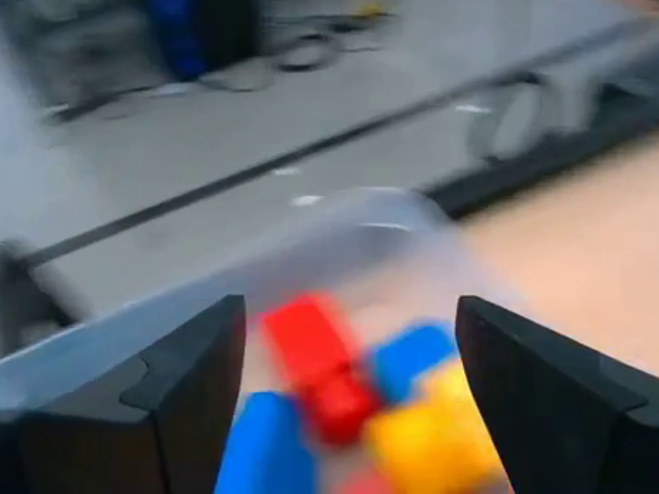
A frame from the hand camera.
What's the red block seen at (x=307, y=337)'s width in m?

0.029 m.

distance the red block seen at (x=307, y=337) and the blue block seen at (x=268, y=460)
(in m)

0.050 m.

